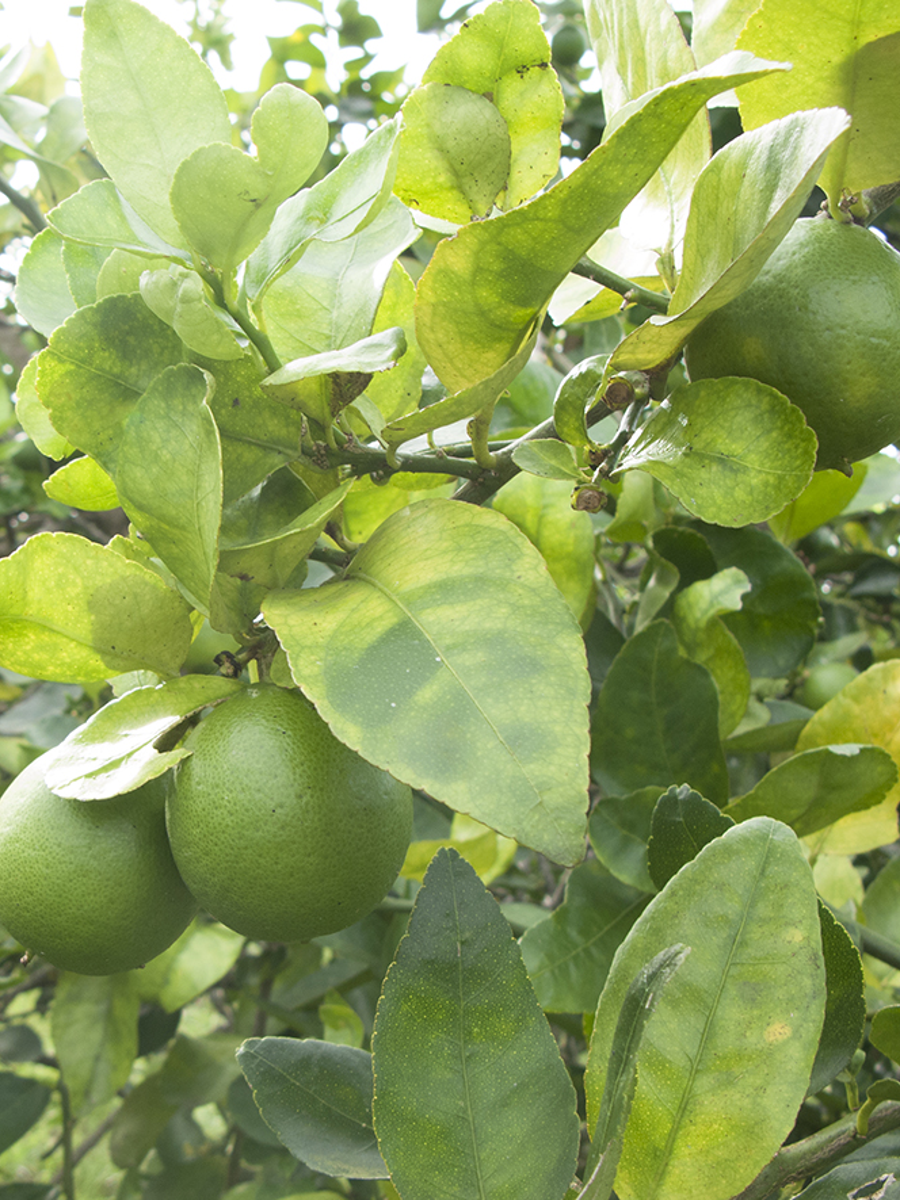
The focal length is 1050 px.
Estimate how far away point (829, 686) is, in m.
1.31
